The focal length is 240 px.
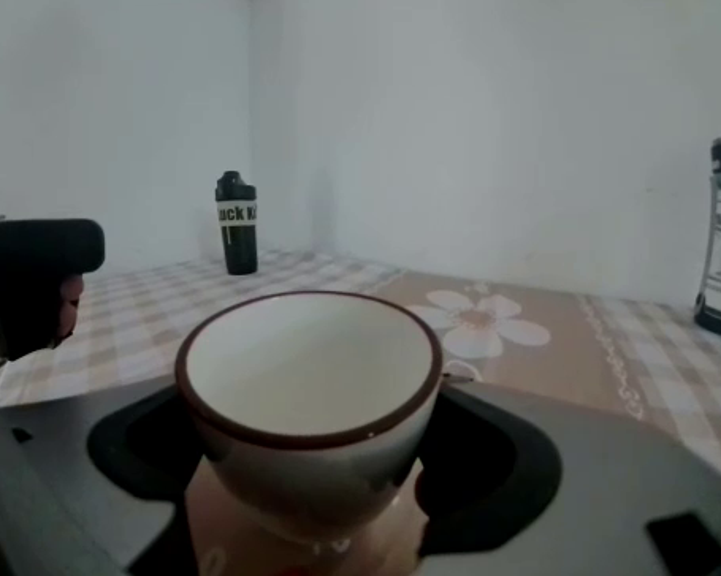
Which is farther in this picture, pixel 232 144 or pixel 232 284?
pixel 232 144

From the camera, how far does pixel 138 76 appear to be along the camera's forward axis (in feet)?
1.047

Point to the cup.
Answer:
[311,382]

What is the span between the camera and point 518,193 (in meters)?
0.371

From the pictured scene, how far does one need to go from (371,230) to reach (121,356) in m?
0.510

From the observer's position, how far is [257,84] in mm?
584

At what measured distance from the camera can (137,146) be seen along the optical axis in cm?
39.3

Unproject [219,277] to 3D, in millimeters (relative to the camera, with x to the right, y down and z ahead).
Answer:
(-290, -16, 437)

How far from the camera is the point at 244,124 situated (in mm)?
643

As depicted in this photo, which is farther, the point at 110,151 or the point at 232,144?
the point at 232,144

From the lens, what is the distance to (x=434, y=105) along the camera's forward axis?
1.266 feet

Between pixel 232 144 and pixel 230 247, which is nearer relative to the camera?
pixel 230 247

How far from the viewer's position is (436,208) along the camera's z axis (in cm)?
45.5

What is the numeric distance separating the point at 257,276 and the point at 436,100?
0.505m

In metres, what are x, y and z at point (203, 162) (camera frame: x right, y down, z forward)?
(-0.475, -0.387, 0.567)

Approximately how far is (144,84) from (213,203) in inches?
16.81

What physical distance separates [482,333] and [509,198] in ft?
0.879

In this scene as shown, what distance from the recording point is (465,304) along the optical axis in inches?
13.22
